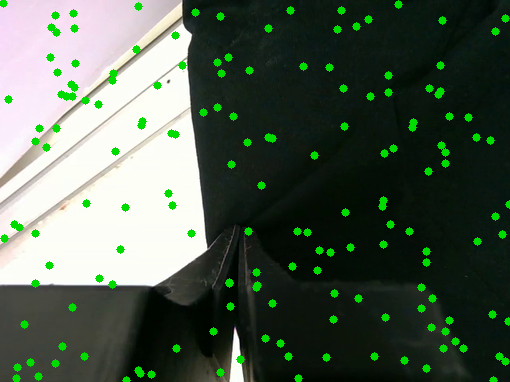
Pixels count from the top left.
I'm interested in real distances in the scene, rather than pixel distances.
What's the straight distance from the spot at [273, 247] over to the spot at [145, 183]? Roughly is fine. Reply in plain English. The real-world distance between the spot at [273, 247] and the spot at [145, 183] is approximately 3 inches.
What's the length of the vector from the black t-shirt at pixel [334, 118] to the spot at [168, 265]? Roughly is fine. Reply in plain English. The black t-shirt at pixel [334, 118] and the spot at [168, 265] are 4 inches apart.
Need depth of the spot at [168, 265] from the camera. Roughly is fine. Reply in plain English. The range from the camera to the spot at [168, 265] is 7 inches.
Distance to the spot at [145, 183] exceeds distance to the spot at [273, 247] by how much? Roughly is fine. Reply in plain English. From the camera, the spot at [145, 183] is more distant than the spot at [273, 247] by 1 inch.
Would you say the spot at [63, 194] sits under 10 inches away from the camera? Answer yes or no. Yes.
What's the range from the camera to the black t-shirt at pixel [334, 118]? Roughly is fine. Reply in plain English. The black t-shirt at pixel [334, 118] has a depth from the camera of 5 inches.
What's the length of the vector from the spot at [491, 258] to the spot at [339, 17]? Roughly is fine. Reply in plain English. Taking depth into account, the spot at [491, 258] and the spot at [339, 17] are 5 inches apart.
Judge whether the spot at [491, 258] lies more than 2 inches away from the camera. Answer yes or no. Yes.
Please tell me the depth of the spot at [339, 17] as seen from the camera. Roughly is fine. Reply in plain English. The camera sees the spot at [339, 17] at a depth of 5 inches.
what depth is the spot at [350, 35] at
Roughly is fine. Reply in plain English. Relative to the camera, the spot at [350, 35] sits at a depth of 5 inches.
